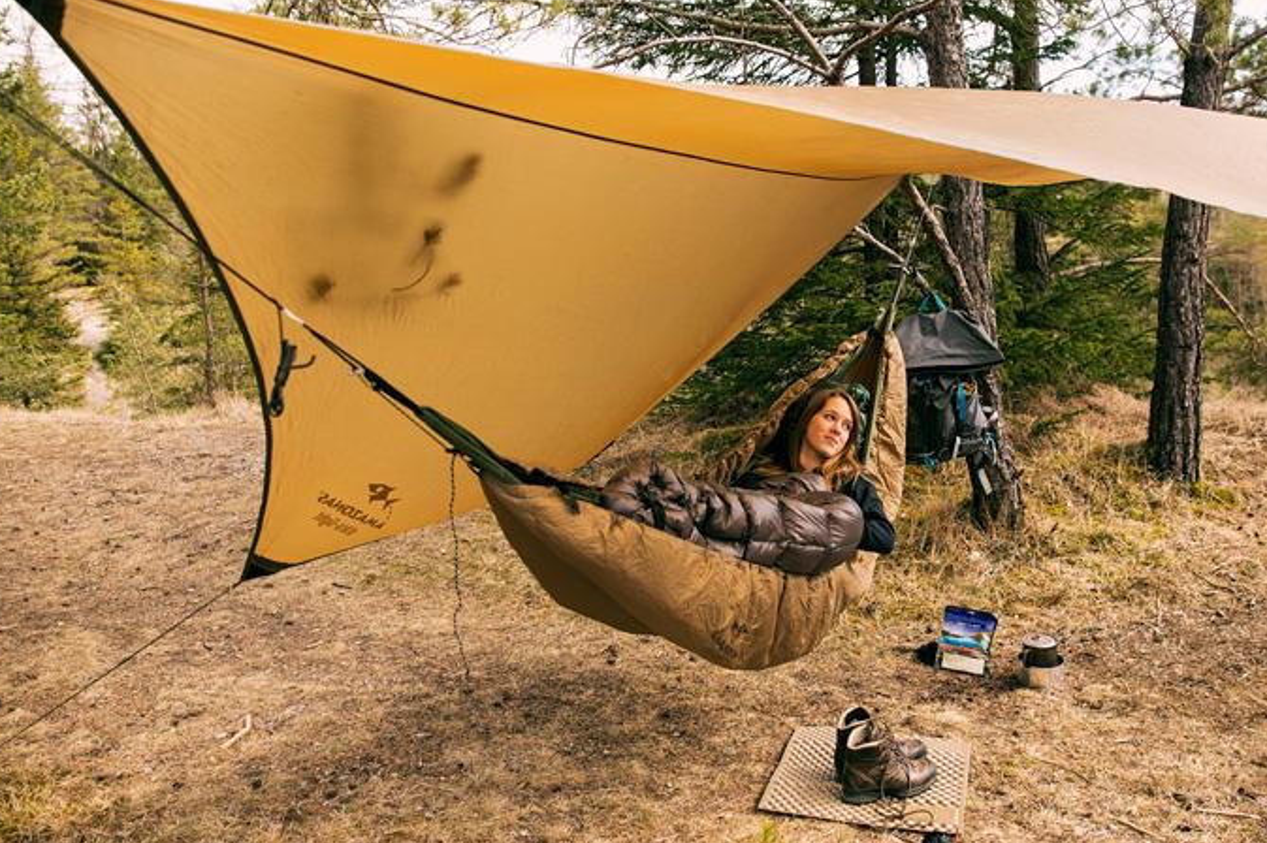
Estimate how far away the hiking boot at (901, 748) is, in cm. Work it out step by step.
Endpoints: (832, 752), (927, 752)
Real size ≈ 20.6 cm
Size in pixels = 927 - 832 = 95 px
Focal length ≈ 1000 px
Distance = focal length × real size / size in pixels = 1000 × 20.6 / 95 = 216.8 cm
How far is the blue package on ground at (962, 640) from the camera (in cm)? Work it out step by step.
Endpoints: (971, 607), (959, 674)
Real size ≈ 18.6 cm
Size in pixels = √((971 - 959)² + (674 - 607)²) = 68 px
Distance = focal length × real size / size in pixels = 1000 × 18.6 / 68 = 273.5 cm
